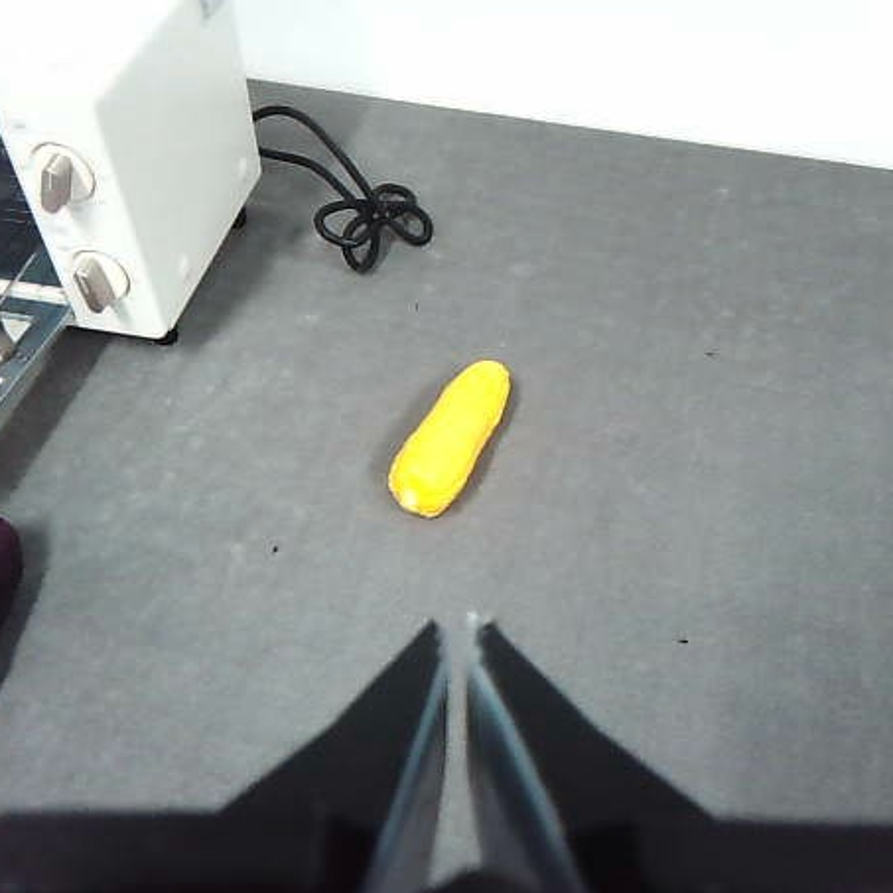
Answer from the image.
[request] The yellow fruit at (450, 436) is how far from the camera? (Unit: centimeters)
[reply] 54.8cm
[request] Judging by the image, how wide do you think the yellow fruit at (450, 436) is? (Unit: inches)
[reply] 1.7in
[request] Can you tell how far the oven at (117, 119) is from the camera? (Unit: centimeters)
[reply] 49.1cm
